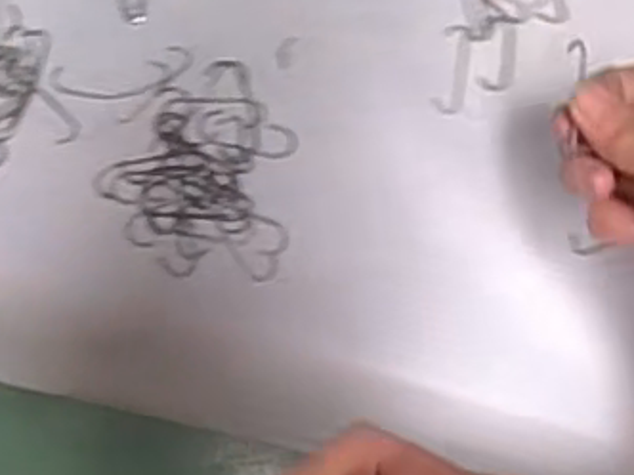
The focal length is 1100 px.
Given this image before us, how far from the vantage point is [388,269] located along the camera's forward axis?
466 mm

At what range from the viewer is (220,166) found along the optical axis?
46.1cm

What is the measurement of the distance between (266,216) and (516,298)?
0.353ft

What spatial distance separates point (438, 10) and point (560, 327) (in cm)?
14.4

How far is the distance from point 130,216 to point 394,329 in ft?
0.387

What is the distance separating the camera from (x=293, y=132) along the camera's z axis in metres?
0.469

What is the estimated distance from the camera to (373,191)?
469mm

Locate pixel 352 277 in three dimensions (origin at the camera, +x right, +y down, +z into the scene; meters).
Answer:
(0.014, 0.016, 0.464)

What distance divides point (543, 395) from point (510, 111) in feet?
0.388

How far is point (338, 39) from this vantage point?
1.572ft

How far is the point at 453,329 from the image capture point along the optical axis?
46.7 centimetres

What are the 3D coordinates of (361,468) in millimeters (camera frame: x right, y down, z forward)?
(11, 58, 287)

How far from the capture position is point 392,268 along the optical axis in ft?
1.531

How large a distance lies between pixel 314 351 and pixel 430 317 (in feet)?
0.165

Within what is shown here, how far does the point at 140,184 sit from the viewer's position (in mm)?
453

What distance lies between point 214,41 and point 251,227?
3.29 inches

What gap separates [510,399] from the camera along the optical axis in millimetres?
465

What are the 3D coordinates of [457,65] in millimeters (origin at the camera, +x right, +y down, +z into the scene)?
(60, -74, 482)
